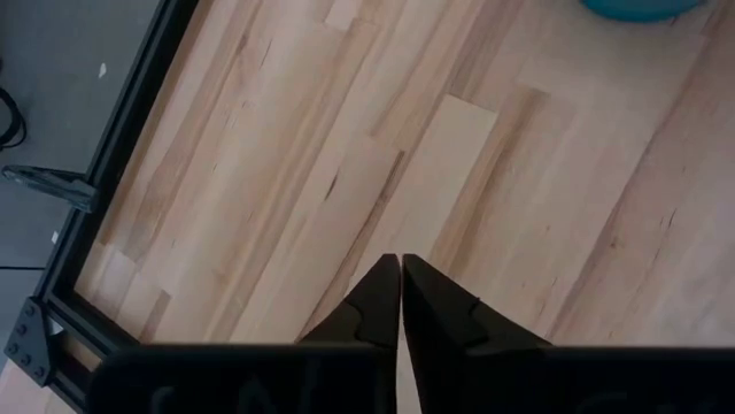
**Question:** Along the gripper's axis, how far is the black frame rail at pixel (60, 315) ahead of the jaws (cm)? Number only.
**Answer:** 19.5

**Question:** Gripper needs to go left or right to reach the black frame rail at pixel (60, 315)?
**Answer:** left

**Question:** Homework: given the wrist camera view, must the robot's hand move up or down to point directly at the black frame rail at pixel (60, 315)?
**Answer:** down

